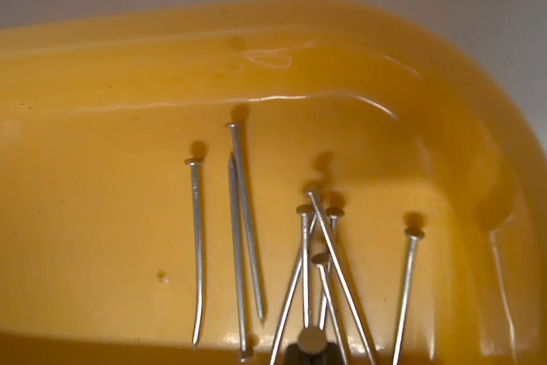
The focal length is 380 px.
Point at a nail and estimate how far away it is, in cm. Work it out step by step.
Pixel: (233, 126)
Opposite edges: (233, 121), (265, 318)
Size in pixels = √((265 − 233)² + (318 − 121)²) = 200 px
True size ≈ 7.2 cm
Depth = focal length × true size / size in pixels = 380 × 7.2 / 200 = 13.7 cm
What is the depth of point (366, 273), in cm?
13.8
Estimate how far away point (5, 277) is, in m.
0.168
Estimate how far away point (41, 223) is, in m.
0.160
